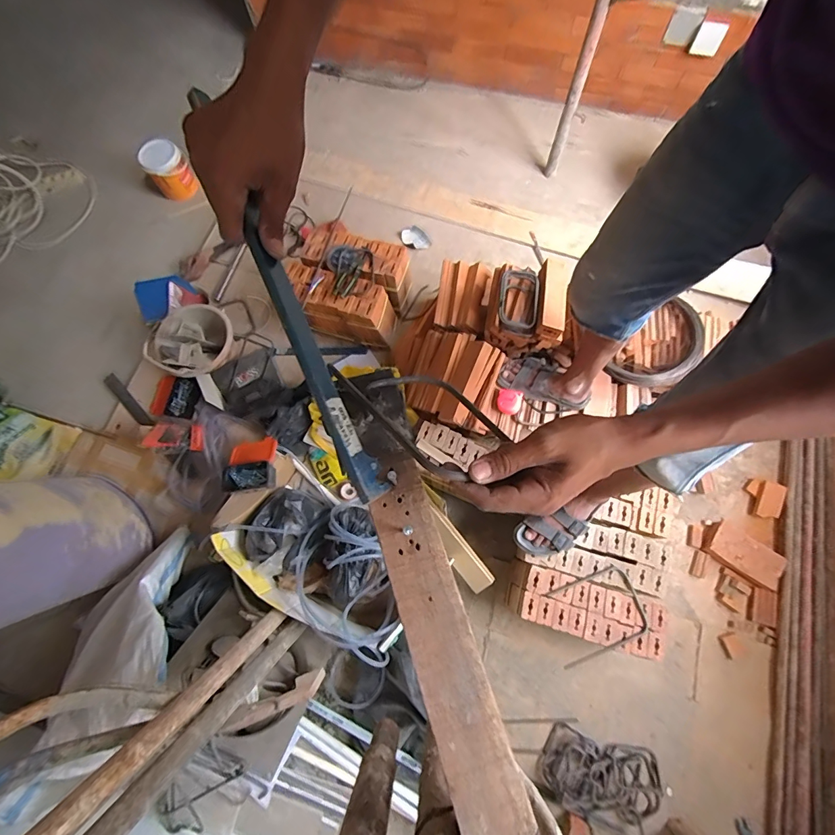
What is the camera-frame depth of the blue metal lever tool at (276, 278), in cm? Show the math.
Edges: (188, 93), (375, 499)
Physical size parallel to the image plane: about 37.9 cm
Apparent size = sqrt((375 - 188)^2 + (499 - 93)^2) = 447 px
Focal length: about 420 px
Distance from the camera = focal length * physical size / apparent size = 420 * 37.9 / 447 = 35.6 cm
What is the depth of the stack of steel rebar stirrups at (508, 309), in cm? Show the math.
Edges: (520, 268), (515, 334)
Physical size parallel to the image plane: about 18.2 cm
Apparent size = sqrt((520 - 515)^2 + (334 - 268)^2) = 66 px
Distance from the camera = focal length * physical size / apparent size = 420 * 18.2 / 66 = 115.8 cm
